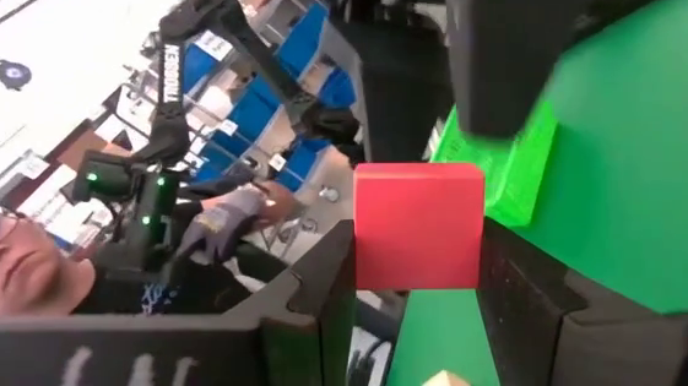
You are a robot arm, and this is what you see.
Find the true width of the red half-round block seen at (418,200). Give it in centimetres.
3.1 cm

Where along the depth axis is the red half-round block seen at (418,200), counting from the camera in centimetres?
9.6 cm

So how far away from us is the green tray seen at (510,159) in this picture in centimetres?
32.4 cm

